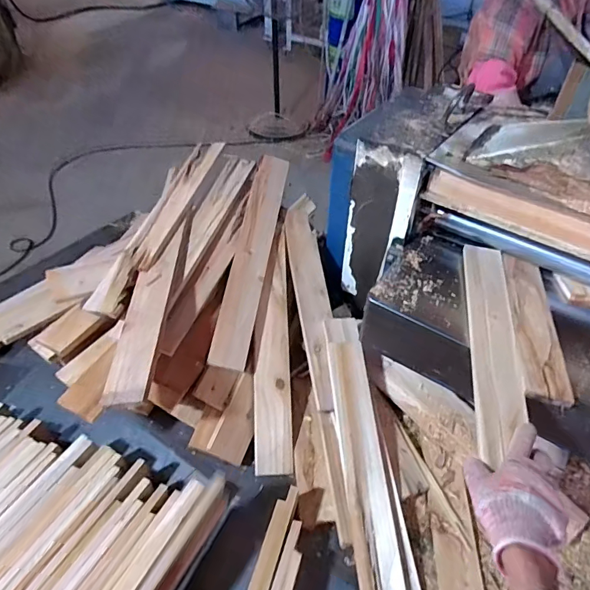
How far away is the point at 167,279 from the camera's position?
2.610 ft

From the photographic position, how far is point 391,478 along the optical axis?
704 mm

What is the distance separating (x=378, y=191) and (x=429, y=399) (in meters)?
0.404

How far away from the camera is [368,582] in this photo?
60.7 cm

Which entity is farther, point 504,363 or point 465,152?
point 465,152

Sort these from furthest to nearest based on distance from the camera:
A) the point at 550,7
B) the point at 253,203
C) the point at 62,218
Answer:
the point at 62,218 → the point at 253,203 → the point at 550,7

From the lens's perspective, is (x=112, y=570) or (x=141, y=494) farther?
(x=141, y=494)

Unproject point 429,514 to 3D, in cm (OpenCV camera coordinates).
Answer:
(23.3, 37.9, 70.4)

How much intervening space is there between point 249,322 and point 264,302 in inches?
2.18

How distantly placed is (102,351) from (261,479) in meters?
0.355

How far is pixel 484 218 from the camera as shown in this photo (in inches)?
28.31

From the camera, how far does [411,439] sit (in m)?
0.812

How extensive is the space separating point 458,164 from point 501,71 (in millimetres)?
537

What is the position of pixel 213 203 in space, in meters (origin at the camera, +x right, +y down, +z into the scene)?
(-0.167, -0.188, 0.932)

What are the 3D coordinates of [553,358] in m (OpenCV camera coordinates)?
(0.389, 0.095, 0.615)

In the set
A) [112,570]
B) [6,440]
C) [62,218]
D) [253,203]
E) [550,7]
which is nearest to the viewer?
[112,570]

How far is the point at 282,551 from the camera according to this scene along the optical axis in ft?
2.004

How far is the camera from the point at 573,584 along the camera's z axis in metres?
0.622

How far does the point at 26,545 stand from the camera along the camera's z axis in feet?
2.078

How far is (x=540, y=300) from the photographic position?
70.0 centimetres

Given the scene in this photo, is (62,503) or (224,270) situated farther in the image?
(224,270)

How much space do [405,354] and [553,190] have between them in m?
0.350

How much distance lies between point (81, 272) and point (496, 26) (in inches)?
43.54
